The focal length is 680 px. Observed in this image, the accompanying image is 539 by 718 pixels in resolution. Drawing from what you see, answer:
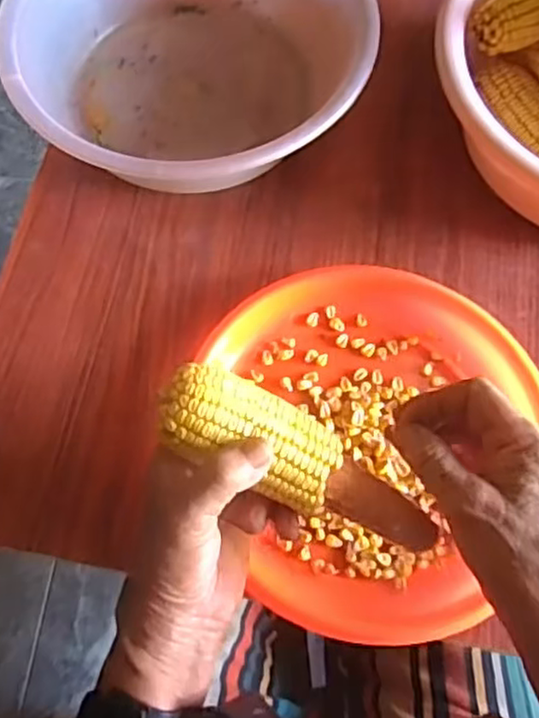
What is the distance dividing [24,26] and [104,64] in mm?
95

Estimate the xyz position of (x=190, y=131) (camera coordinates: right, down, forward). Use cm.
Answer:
(-6.9, -19.7, 56.9)

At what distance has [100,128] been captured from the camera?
1.838 ft

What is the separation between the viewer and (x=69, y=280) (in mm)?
517

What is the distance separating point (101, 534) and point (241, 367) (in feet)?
0.485

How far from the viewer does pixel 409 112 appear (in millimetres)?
584

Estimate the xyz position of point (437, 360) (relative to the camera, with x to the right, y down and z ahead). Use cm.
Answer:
(11.7, -0.1, 50.3)

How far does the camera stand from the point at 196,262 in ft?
1.733

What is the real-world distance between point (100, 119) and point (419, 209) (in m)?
0.279

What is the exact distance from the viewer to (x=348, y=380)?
0.491 meters

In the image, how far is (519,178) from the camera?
1.532ft

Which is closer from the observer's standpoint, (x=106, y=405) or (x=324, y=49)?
(x=106, y=405)

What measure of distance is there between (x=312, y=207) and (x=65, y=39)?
0.850 feet

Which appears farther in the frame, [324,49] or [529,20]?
[324,49]

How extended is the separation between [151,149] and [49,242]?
117 millimetres

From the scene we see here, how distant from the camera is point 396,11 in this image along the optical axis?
24.19 inches

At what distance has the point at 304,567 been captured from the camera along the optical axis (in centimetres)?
44.5

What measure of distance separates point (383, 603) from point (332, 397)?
13.2cm

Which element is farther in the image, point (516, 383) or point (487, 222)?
point (487, 222)

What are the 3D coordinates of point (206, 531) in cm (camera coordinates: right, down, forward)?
(-3.2, 8.3, 34.0)

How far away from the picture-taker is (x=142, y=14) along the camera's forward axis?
598 mm
